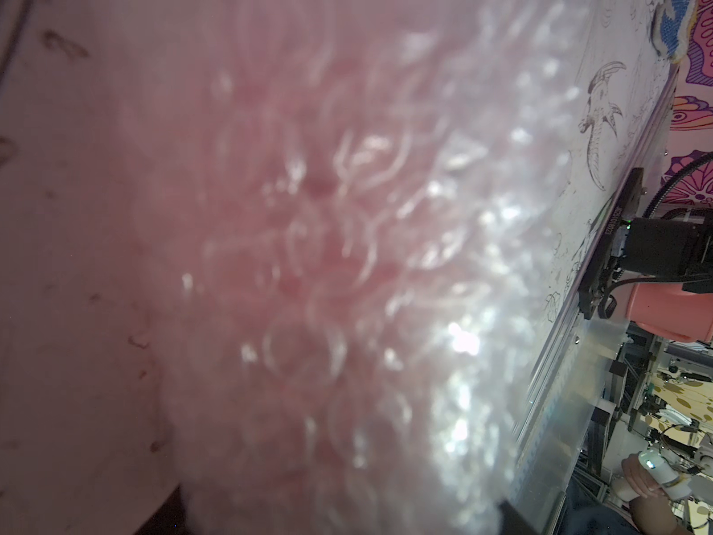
In this image, the depth of the spot at column 114, row 480 is roughly 7 centimetres.
Relative to the camera, the spot at column 43, row 437 sits at a depth of 6 centimetres.
Between the spot at column 43, row 437 and the spot at column 81, row 389, the distance is 1 centimetre.
The distance of the spot at column 114, row 480 from the spot at column 667, row 244 is about 48 centimetres.
The estimated depth of the spot at column 81, row 389 from the camera is 6 centimetres.
